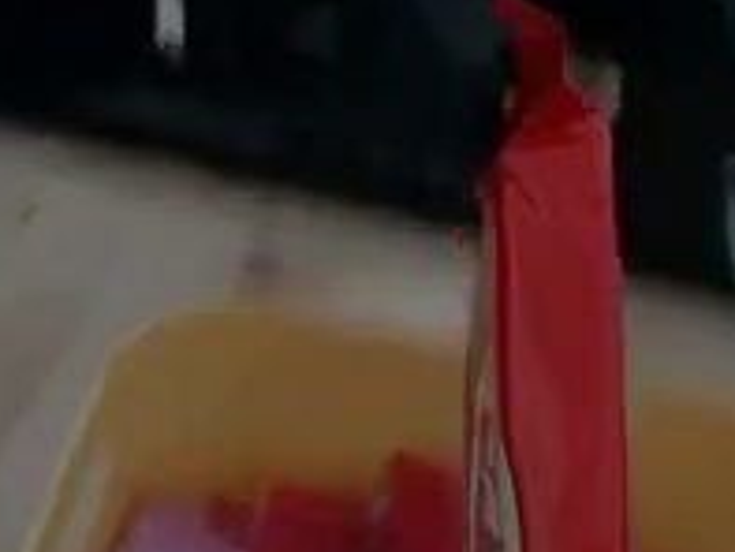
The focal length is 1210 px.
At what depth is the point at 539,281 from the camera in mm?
95

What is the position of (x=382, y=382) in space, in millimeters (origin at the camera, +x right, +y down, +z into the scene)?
(5, 32, 361)

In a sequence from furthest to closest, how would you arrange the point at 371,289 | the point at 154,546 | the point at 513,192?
the point at 371,289
the point at 154,546
the point at 513,192

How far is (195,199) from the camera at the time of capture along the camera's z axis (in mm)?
530

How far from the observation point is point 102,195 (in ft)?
1.712

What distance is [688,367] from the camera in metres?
0.491

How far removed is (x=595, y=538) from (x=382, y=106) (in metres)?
0.060

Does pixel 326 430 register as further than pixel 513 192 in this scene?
Yes

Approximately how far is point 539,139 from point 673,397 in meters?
0.264

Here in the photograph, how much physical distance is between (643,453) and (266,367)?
116 mm

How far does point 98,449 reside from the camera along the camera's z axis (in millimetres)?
319

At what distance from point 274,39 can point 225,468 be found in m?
0.219

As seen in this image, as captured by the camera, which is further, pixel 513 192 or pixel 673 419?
pixel 673 419

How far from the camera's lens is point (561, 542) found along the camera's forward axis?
0.283ft

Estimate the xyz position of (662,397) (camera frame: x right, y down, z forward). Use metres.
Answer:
(0.087, 0.036, 0.352)

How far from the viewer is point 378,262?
1.685 ft

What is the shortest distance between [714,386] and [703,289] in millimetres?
60

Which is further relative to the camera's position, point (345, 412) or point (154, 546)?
point (345, 412)

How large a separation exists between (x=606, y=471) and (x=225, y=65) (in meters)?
0.104

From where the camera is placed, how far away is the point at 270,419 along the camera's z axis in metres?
0.367

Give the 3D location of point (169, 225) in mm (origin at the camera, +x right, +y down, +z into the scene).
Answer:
(-81, -20, 512)

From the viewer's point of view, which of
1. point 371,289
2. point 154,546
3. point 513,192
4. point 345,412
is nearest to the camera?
point 513,192

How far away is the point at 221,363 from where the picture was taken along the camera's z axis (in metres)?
0.356
